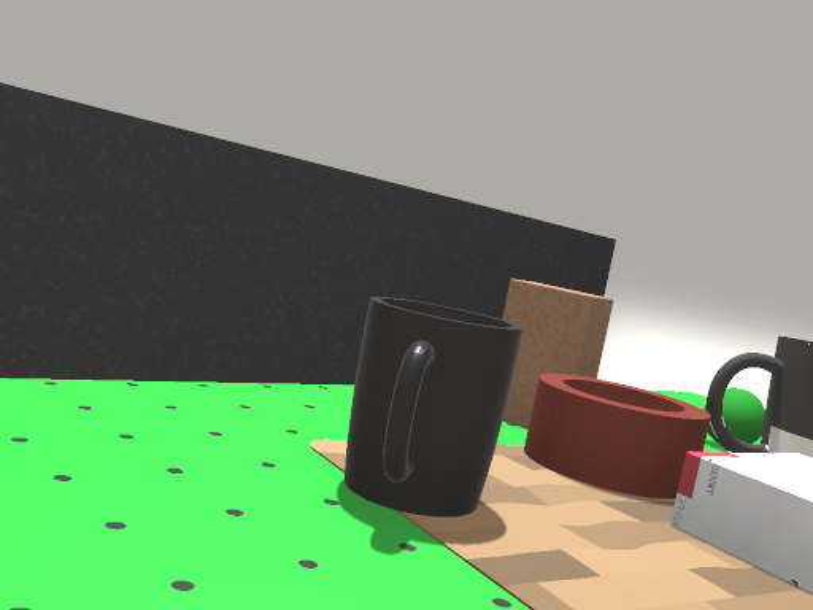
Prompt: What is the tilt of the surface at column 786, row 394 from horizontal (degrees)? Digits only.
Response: 87

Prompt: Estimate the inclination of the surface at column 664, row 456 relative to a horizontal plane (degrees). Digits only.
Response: 90

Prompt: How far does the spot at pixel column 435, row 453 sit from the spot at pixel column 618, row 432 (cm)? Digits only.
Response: 15.4

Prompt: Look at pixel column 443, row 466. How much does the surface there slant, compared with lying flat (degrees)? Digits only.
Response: 86

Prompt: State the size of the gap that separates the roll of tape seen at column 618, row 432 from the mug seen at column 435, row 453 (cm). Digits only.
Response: 8.9

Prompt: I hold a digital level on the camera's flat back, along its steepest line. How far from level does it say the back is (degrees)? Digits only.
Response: 85

